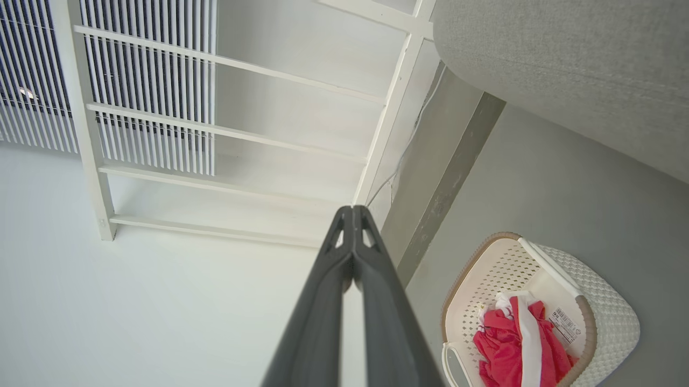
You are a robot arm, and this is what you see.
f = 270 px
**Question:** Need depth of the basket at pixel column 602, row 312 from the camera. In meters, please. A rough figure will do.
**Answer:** 0.30 meters from the camera.

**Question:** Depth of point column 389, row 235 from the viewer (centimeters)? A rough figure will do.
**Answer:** 105 centimeters.

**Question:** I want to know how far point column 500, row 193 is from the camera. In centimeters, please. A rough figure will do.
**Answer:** Roughly 63 centimeters.

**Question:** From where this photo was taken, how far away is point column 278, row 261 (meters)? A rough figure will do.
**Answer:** 1.03 meters from the camera.

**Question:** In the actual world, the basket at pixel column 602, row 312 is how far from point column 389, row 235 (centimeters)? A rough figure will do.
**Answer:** Somewhere around 76 centimeters.

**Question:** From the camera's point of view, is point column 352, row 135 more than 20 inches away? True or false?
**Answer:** true

